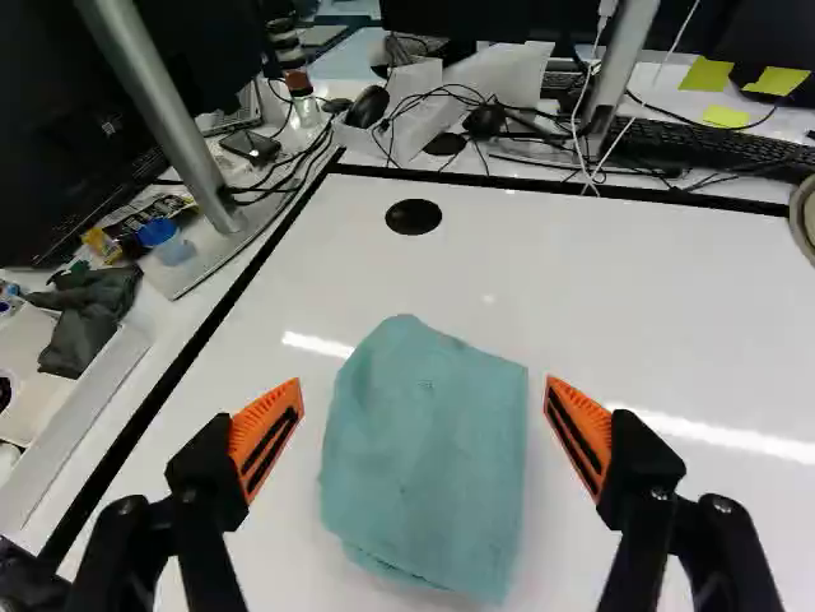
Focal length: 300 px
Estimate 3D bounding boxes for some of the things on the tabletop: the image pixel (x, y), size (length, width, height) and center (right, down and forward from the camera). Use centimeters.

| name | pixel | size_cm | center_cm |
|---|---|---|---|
| teal cloth | [422, 474] | [18.8, 17.1, 4.7] | [1.3, 11.1, 25.3] |

